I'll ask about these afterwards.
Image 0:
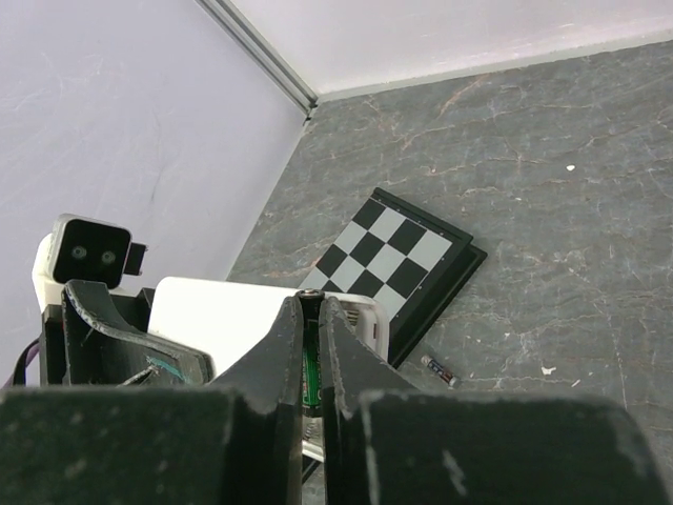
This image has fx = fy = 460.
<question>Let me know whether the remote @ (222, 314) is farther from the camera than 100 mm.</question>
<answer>Yes</answer>
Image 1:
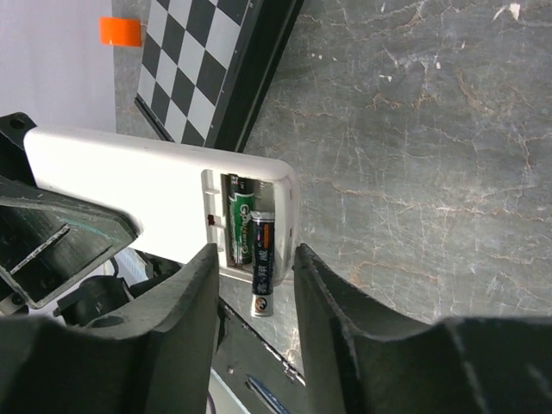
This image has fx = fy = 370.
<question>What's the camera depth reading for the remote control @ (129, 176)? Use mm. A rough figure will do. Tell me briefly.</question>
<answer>It's 153 mm away.</answer>
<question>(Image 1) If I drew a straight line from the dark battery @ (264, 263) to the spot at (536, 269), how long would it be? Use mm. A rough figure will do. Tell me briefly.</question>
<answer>About 159 mm apart.</answer>
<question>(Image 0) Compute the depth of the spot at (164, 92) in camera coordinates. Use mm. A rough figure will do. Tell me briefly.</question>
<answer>It's roughly 696 mm from the lens.</answer>
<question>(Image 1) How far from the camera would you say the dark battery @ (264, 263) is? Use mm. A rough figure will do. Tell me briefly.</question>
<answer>Maybe 144 mm.</answer>
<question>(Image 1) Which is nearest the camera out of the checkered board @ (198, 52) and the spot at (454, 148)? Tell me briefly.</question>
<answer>Pretty sure it's the spot at (454, 148).</answer>
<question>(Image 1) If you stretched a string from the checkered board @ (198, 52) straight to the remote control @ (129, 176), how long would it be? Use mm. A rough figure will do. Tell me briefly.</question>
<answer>Somewhere around 211 mm.</answer>
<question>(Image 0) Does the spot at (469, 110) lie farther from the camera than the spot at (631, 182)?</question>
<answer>Yes</answer>
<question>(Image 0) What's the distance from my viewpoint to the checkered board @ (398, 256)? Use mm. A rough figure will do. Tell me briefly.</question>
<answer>Close to 480 mm.</answer>
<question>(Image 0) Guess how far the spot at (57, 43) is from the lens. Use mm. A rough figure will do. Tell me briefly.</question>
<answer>I'd estimate 587 mm.</answer>
